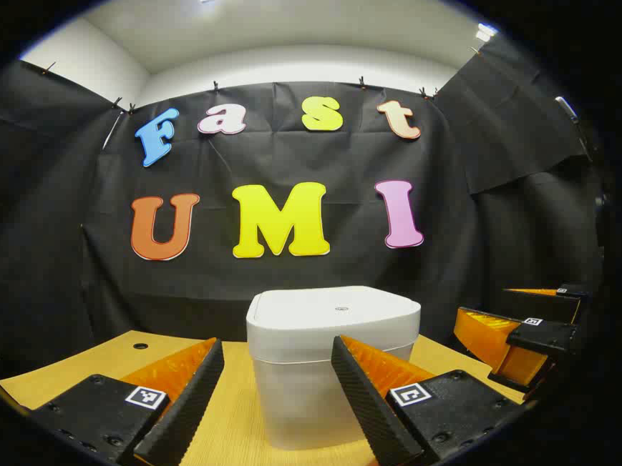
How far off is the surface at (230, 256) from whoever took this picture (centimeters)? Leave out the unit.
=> 73.7
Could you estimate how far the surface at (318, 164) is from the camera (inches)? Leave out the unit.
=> 33.6
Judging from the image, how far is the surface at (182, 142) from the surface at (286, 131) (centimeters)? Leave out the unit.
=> 44.5
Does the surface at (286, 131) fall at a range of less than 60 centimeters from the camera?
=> no
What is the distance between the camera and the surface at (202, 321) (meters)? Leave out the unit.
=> 0.673
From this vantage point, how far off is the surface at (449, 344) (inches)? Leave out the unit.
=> 27.7
